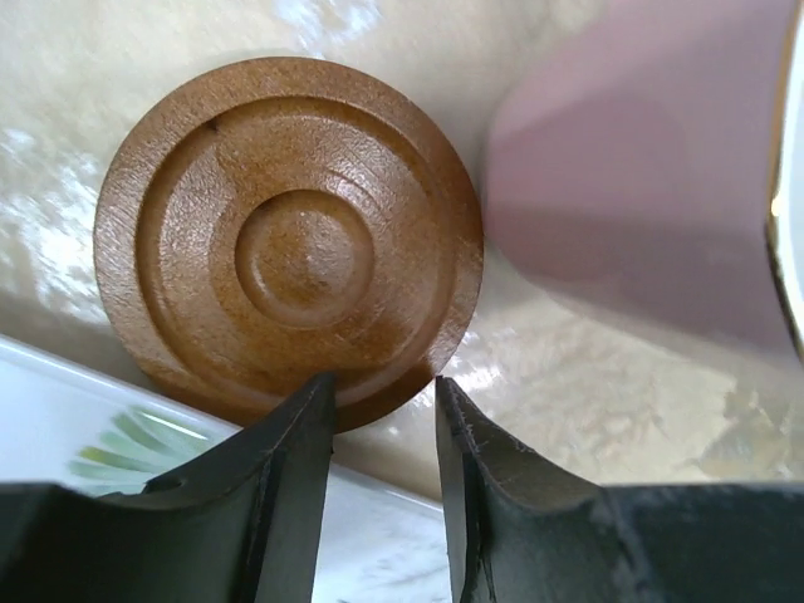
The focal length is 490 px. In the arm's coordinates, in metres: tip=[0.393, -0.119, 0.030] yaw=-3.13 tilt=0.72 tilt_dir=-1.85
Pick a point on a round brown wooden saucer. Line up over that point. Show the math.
Round brown wooden saucer: at (289, 231)
Spot straight below the gripper: (378, 379)
Offset right in the picture ≈ -0.025 m
Offset up in the picture ≈ 0.046 m
Picture right, in the arm's axes = (cos(yaw), sin(yaw)) = (cos(-3.13), sin(-3.13)) = (-1.000, -0.012)
Picture up, in the arm's axes = (-sin(yaw), cos(yaw)) = (0.012, -1.000)
Move = offset right × picture right + offset up × picture up = -0.025 × (-1.000, -0.012) + 0.046 × (0.012, -1.000) = (0.026, -0.046) m
New position = tip + move = (0.393, -0.119) + (0.026, -0.046) = (0.419, -0.165) m
Distance to move = √(0.026² + (-0.046)²) = 0.053 m
Lined up to begin with (within 0.02 m)? 0.053 ≥ 0.02, so no
